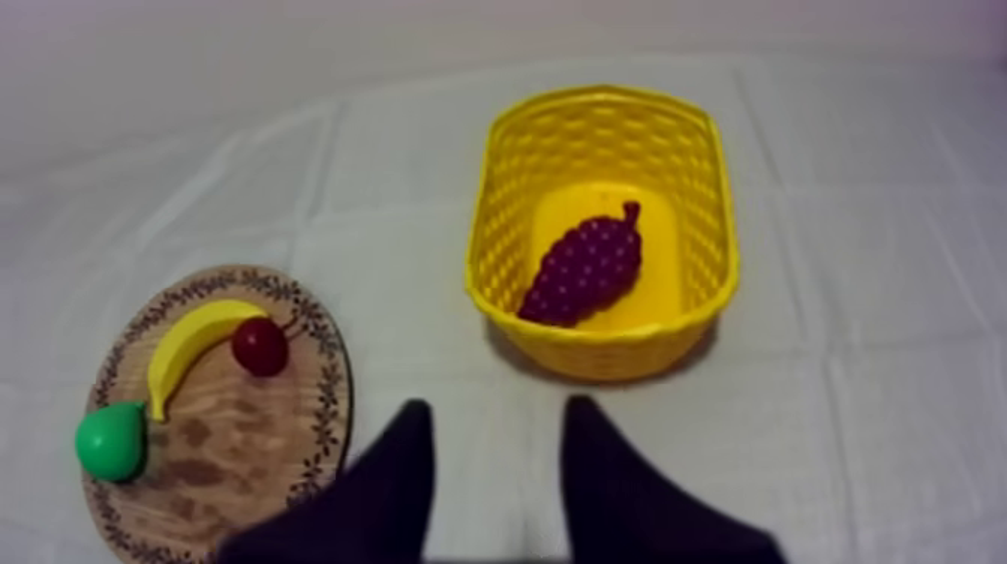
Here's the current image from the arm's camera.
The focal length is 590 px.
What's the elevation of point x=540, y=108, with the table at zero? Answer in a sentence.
It's 9.6 centimetres up.

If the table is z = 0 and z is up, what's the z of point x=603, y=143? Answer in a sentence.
Its height is 4.8 centimetres.

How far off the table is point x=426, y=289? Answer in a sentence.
Its height is 0.0 centimetres.

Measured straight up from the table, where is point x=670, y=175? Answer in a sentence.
It's 3.2 centimetres up.

